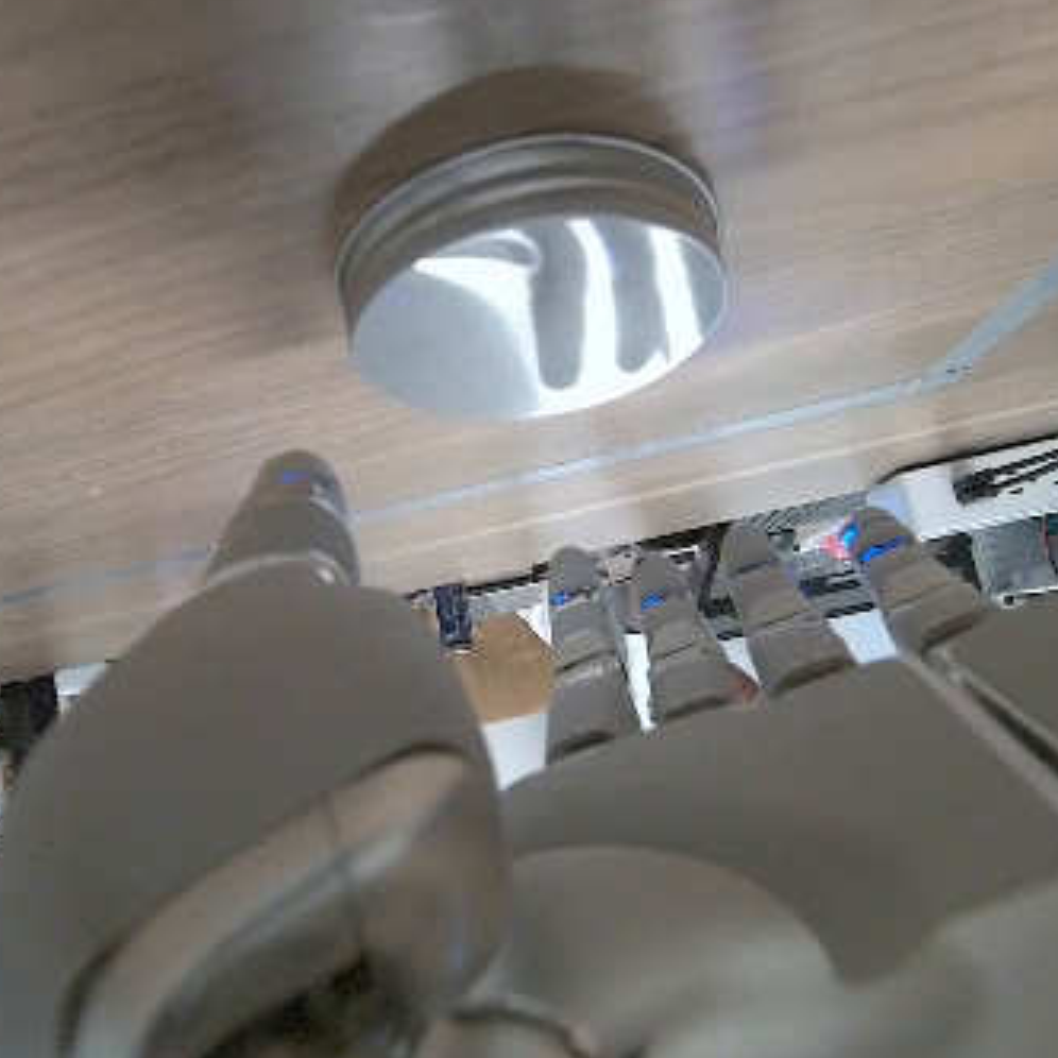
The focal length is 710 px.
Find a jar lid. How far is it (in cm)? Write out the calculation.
Pixel: (536, 275)
Endpoints: (343, 295), (717, 258)
Size in pixels = √((717 - 343)² + (295 - 258)²) = 376 px
Actual size ≈ 7.3 cm
Distance = focal length · actual size / size in pixels = 710 · 7.3 / 376 = 13.8 cm
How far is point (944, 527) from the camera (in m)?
0.497
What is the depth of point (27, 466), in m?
0.203
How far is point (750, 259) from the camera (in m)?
0.174
